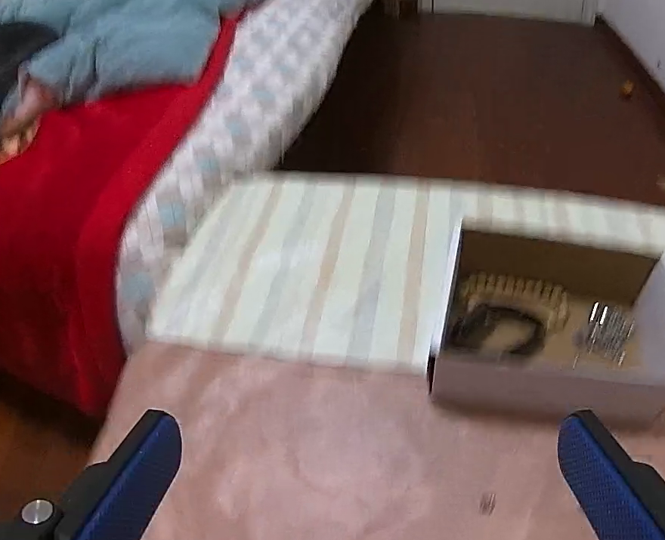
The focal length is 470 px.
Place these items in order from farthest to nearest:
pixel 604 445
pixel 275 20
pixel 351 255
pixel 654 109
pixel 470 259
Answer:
pixel 654 109 → pixel 275 20 → pixel 351 255 → pixel 470 259 → pixel 604 445

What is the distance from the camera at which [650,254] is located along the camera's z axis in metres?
0.30

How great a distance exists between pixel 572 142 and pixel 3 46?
4.982 ft

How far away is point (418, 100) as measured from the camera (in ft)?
4.80

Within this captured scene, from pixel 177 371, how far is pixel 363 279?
18.1 cm

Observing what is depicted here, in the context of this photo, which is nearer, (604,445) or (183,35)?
(604,445)

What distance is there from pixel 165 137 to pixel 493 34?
183.9 cm

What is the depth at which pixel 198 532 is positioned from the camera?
0.28 metres

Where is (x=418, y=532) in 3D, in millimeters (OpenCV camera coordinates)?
(54, 173, 266)

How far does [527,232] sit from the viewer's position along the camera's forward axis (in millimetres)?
334

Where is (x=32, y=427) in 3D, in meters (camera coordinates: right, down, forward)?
(-0.673, 0.340, 0.828)

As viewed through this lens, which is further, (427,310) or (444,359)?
(427,310)

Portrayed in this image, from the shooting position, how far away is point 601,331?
13.30 inches

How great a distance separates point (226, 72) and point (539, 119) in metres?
1.08

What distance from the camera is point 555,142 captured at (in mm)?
1247

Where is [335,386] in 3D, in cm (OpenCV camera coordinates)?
(0.1, 8.9, 34.7)

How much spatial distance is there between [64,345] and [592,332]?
0.57 metres

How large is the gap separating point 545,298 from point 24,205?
58.2 cm

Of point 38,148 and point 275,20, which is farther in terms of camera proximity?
point 275,20

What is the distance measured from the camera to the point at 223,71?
67.3cm

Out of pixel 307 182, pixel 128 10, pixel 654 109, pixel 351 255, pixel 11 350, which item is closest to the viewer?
pixel 351 255

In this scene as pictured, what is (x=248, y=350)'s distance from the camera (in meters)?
0.38

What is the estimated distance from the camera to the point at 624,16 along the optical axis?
154.5cm
